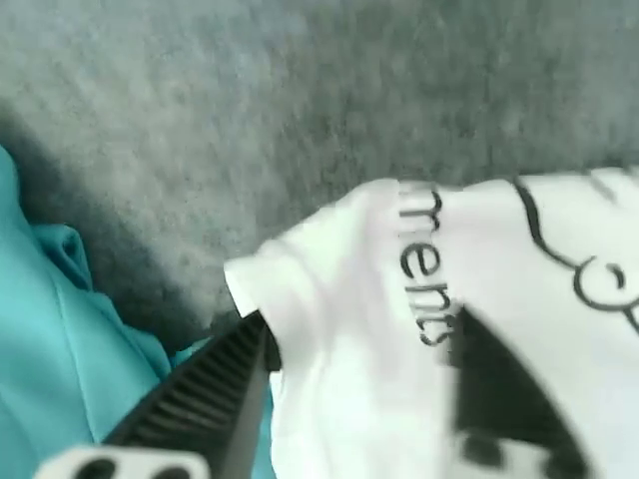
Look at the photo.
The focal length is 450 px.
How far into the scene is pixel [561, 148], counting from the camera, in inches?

5.8

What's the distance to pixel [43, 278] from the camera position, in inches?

5.1

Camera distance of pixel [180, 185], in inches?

6.0

